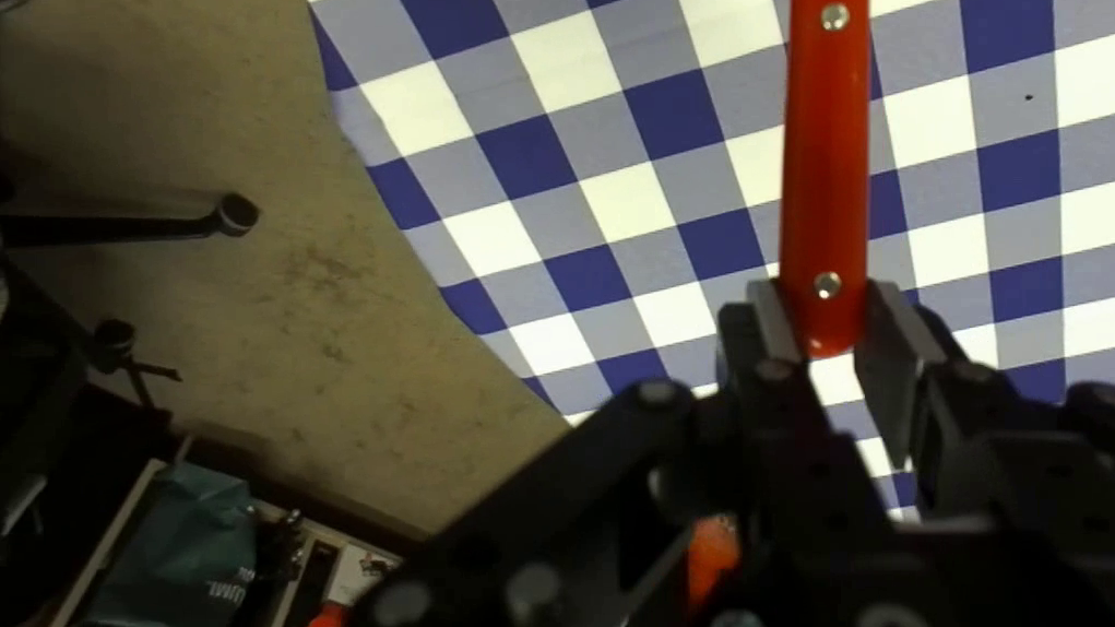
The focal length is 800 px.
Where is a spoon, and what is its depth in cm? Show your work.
Location: (828, 103)
Opposite edges: (785, 103), (868, 106)
Size in pixels = sqrt((868 - 785)^2 + (106 - 103)^2) = 83 px
Physical size ≈ 1.5 cm
Distance = focal length * physical size / size in pixels = 800 * 1.5 / 83 = 14.5 cm
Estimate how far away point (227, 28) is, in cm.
118.7
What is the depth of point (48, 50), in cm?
121.2
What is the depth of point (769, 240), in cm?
45.6
